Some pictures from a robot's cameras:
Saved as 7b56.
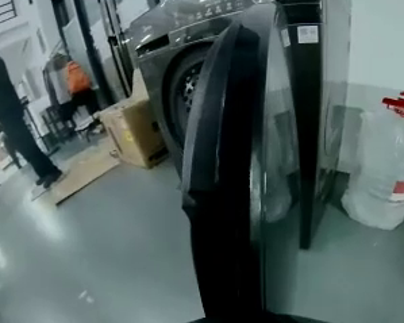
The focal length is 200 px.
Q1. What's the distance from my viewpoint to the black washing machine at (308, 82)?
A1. It's about 14.7 inches away.

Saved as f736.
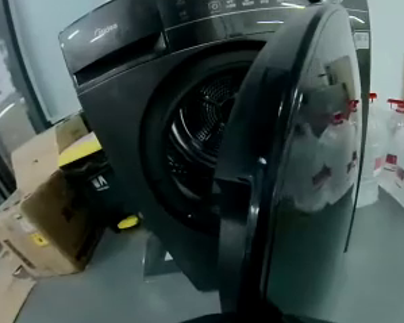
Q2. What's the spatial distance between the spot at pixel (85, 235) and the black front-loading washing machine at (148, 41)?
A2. ~43.9 inches

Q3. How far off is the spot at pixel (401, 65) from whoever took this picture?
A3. 36.1 inches, roughly.

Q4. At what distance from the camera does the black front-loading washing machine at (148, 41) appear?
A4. Close to 13.6 inches.

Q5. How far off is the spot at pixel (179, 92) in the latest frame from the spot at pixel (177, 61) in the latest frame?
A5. Looks like 2.1 inches.

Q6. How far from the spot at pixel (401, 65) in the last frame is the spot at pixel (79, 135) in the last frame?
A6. Roughly 81.1 inches.

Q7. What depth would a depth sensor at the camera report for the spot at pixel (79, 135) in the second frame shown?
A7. It's roughly 50.4 inches from the lens.

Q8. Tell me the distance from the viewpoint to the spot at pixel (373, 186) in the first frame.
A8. Looks like 22.2 inches.

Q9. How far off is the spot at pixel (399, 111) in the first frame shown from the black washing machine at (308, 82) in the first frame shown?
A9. Somewhere around 15.2 inches.

